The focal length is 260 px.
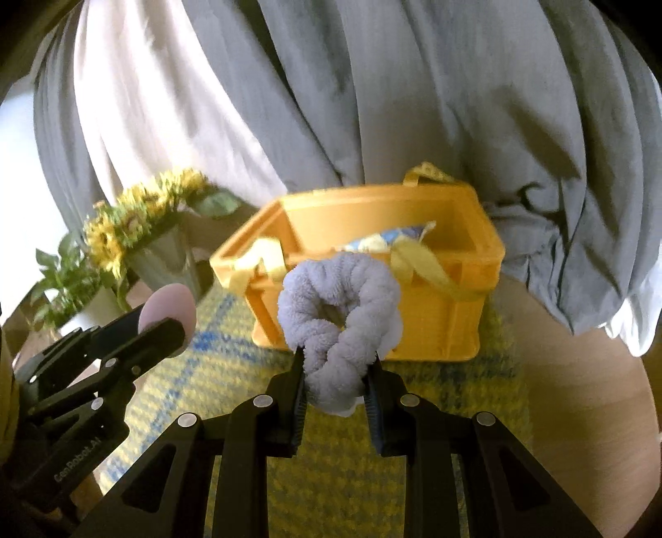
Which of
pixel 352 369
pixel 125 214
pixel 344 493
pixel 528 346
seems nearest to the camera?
pixel 352 369

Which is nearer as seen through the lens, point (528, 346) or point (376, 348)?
point (376, 348)

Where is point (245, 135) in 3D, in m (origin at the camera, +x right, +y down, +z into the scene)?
(-0.177, -0.298, 0.422)

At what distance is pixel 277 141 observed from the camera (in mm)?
346

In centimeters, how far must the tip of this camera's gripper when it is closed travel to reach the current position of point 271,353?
21.4

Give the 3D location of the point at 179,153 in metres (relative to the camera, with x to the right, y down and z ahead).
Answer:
(-0.305, -0.261, 0.387)

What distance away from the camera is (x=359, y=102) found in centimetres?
27.1

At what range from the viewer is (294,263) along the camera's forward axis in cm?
21.7

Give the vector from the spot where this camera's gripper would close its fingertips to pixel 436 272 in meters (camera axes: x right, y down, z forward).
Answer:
(0.071, -0.046, 0.042)

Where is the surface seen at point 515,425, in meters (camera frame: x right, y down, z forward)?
(0.177, 0.137, 0.176)

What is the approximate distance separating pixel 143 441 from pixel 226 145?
514 millimetres

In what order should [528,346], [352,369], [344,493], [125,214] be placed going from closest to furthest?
[352,369]
[344,493]
[528,346]
[125,214]

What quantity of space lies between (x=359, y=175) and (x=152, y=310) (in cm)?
34.8

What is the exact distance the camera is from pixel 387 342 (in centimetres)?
10.4

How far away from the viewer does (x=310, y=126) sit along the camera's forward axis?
32.9cm

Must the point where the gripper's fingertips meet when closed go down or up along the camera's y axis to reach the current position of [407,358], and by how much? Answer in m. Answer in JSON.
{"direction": "down", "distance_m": 0.043}

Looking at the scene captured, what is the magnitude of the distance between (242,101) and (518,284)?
0.519m

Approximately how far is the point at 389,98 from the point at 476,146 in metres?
0.145

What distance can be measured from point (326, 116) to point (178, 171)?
0.865 feet

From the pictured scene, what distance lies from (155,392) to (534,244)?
1.988 feet

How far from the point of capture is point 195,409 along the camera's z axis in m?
0.262

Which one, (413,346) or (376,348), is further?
(413,346)

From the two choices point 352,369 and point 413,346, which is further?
point 413,346

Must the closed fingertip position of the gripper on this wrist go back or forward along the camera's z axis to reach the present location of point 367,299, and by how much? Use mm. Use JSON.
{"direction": "back", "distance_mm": 24}

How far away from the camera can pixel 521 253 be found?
0.309 metres

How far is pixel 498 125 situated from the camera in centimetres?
22.9

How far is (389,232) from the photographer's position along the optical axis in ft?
0.976
